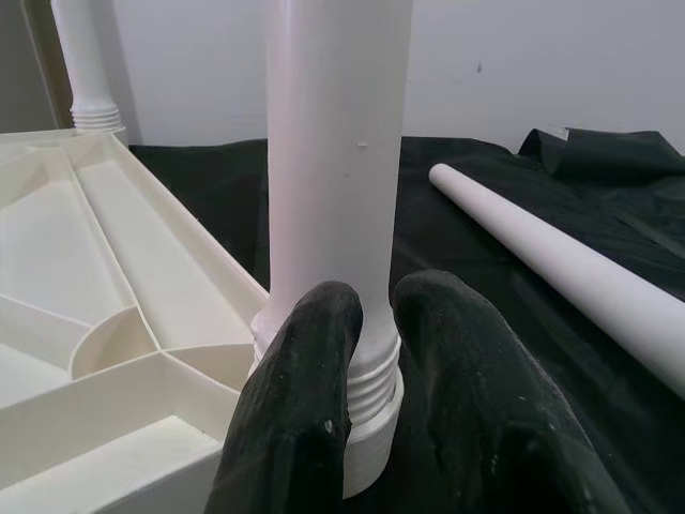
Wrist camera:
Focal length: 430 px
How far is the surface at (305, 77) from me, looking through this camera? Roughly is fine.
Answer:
Roughly 10 cm
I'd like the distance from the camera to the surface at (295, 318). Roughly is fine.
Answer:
Roughly 8 cm
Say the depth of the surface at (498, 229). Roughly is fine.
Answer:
Roughly 32 cm
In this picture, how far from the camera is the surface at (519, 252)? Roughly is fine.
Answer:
Roughly 30 cm
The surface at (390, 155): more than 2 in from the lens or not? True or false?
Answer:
True
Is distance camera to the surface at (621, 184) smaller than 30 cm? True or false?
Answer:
False
